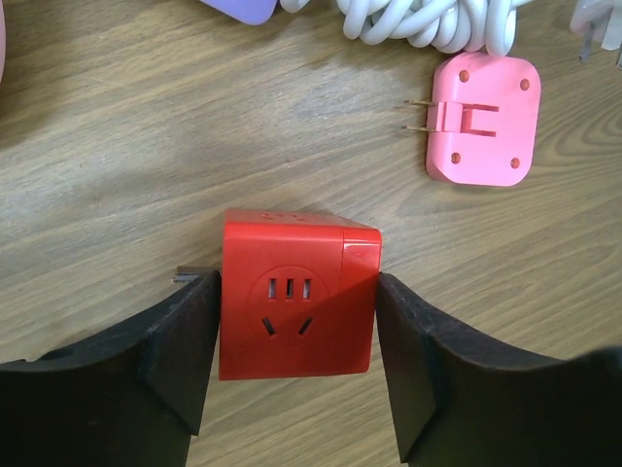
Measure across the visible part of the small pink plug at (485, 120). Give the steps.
Physical size: about 5.9 cm
Endpoints: (427, 113), (536, 126)
Apparent size = sqrt((536 - 427)^2 + (126 - 113)^2) = 110 px
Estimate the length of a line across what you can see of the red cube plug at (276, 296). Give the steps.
Physical size: about 5.4 cm
Endpoints: (222, 294), (374, 300)
Apparent size = sqrt((374 - 222)^2 + (300 - 294)^2) = 152 px
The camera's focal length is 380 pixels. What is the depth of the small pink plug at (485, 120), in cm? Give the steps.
Depth = focal length * physical size / apparent size = 380 * 5.9 / 110 = 20.4 cm
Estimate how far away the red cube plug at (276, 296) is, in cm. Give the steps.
Depth = focal length * physical size / apparent size = 380 * 5.4 / 152 = 13.5 cm
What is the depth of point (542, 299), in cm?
23.8
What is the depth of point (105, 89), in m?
0.165
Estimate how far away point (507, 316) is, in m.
0.234
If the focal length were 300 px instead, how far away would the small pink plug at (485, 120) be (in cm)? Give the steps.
Depth = focal length * physical size / apparent size = 300 * 5.9 / 110 = 16.1 cm
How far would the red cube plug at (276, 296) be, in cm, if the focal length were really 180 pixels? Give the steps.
Depth = focal length * physical size / apparent size = 180 * 5.4 / 152 = 6.4 cm
